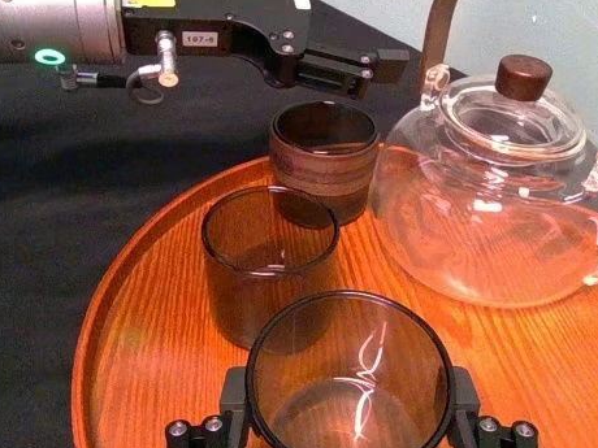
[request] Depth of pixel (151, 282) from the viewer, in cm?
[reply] Roughly 29.9 cm from the viewpoint.
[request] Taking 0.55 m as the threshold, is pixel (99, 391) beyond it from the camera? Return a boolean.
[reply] false
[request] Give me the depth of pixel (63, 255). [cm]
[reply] Somewhere near 32.1 cm.
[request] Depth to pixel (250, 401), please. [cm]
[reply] About 16.3 cm.
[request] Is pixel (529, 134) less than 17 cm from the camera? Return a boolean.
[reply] false
